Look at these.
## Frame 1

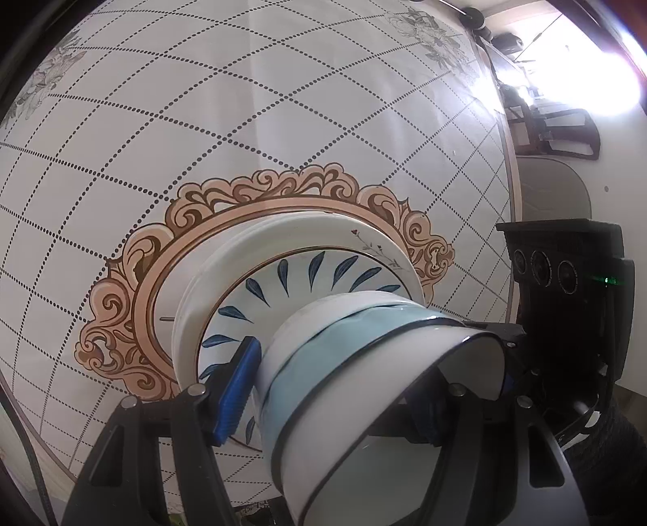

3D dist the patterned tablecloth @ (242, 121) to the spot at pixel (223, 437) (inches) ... 7.9
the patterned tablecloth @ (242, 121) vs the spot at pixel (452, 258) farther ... spot at pixel (452, 258)
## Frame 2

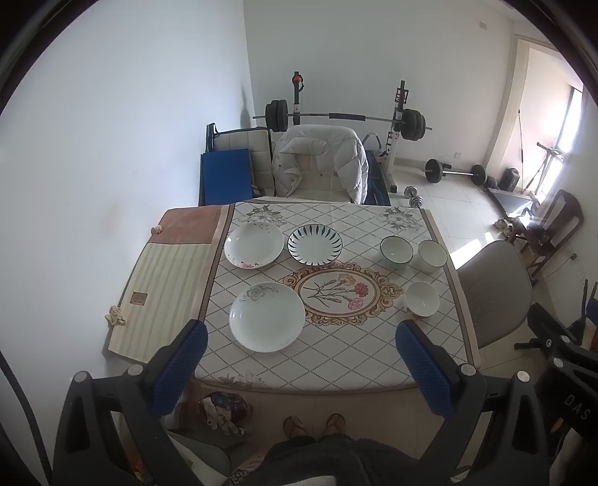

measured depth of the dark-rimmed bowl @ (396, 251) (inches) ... 30.6
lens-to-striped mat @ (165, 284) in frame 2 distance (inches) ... 28.2
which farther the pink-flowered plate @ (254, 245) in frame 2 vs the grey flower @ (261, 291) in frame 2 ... pink-flowered plate
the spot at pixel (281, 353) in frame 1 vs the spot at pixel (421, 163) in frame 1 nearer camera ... spot at pixel (281, 353) in frame 1
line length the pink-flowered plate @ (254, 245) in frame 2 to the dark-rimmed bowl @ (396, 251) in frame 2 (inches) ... 20.2
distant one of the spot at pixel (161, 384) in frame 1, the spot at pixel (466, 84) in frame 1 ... spot at pixel (466, 84) in frame 1
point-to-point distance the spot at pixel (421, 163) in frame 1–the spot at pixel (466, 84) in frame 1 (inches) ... 8.4
